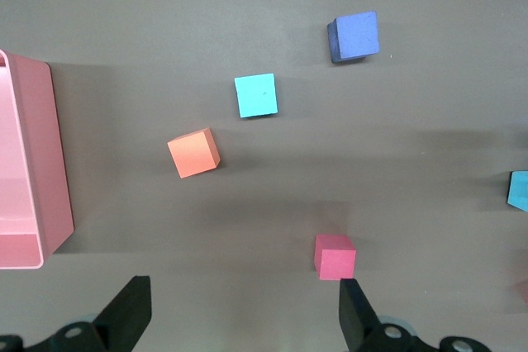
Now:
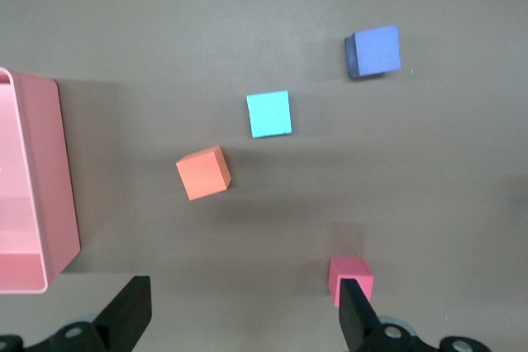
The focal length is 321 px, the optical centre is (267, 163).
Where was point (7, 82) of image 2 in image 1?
[3, 65]
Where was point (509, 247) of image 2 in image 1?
[482, 223]
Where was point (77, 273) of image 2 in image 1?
[71, 253]
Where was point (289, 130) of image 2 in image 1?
[275, 111]
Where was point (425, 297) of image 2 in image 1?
[405, 271]
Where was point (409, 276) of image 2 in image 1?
[390, 252]
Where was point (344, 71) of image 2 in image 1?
[326, 55]
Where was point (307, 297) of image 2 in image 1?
[294, 274]
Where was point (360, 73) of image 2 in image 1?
[342, 57]
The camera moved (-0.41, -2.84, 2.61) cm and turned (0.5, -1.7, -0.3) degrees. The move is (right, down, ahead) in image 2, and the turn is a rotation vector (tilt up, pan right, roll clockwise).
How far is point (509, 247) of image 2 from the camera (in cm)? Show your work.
In image 1: (482, 223)
Lens distortion: small
With the camera's turn undone = (482, 223) rotated by (-0.5, 1.7, 0.3) degrees = (496, 228)
Shift in y = 228 - 247 = -19 px
Pixels from centre = 228 - 163 = 65 px
Depth = (focal length * move down - pixels from centre * move ahead) / shift = (321 * (-2.84) - 65 * 2.61) / (-19) = (-911.64 - 169.65) / (-19) = -1081.29 / (-19) = 56.9 cm
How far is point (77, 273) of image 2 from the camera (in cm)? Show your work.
In image 1: (71, 253)
Lens distortion: small
With the camera's turn undone = (71, 253) rotated by (-0.5, 1.7, 0.3) degrees = (83, 253)
Shift in y = 253 - 273 = -20 px
Pixels from centre = 253 - 163 = 90 px
Depth = (focal length * move down - pixels from centre * move ahead) / shift = (321 * (-2.84) - 90 * 2.61) / (-20) = (-911.64 - 234.9) / (-20) = -1146.54 / (-20) = 57.3 cm
